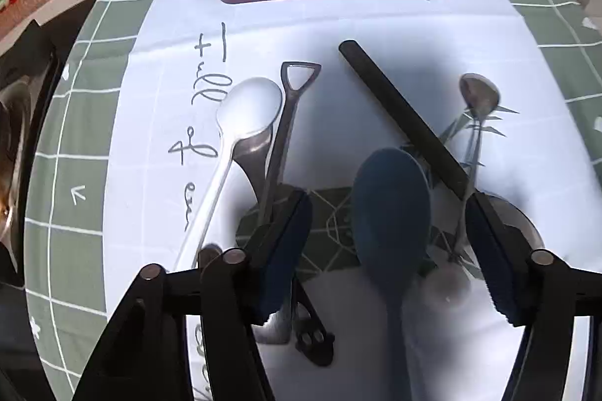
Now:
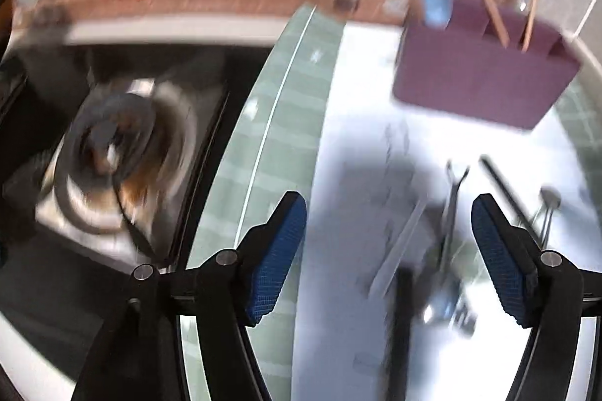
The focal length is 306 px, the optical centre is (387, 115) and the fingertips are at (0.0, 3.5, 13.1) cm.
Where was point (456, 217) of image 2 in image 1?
[289, 150]
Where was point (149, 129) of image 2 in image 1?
out of view
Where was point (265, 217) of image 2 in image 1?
[68, 204]
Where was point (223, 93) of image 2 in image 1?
[48, 68]
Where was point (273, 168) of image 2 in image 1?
[73, 140]
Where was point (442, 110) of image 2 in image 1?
out of view
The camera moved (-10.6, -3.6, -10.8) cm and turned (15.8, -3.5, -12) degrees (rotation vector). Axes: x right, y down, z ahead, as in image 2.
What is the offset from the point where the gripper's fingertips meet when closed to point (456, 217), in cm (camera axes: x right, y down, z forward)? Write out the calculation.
Same point in image 1: (289, 150)
Lens distortion: small
Without the rotation = (289, 150) rotated by (-15.8, 3.5, 12) degrees = (289, 217)
Disparity in x = 289 − 456 = -167 px
Pixels from centre = 289 − 387 = -98 px
Depth = (focal length × move right − pixels from centre × move ahead) ÷ disparity = (306 × (-10.6) − (-98) × (-10.8)) ÷ (-167) = (-3243.6 − 1058.4) ÷ (-167) = -4302 ÷ (-167) = 25.8 cm
Right of the camera ≈ 6.2 cm
Down from the camera ≈ 9.0 cm
Offset = (right, down, depth) − fingertips = (6.2, 9.0, 25.8) − (0.0, 3.5, 13.1) = (6.2, 5.5, 12.7) cm
Between the fingers? no
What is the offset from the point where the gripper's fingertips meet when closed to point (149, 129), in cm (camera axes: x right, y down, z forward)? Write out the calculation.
Same point in image 1: out of view, so can't triangulate
Depth by eye ≈ 20.0 cm
Right of the camera ≈ -20.1 cm
Down from the camera ≈ 1.1 cm
Offset = (right, down, depth) − fingertips = (-20.1, 1.1, 20.0) − (0.0, 3.5, 13.1) = (-20.1, -2.4, 6.9) cm
Between the fingers? no
